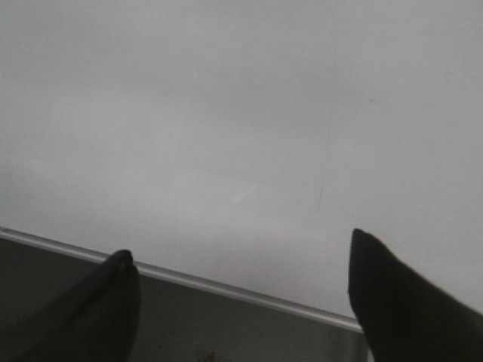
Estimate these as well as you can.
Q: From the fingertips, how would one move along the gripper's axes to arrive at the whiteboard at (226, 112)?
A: left: 1.2 cm, up: 0.9 cm, forward: 21.4 cm
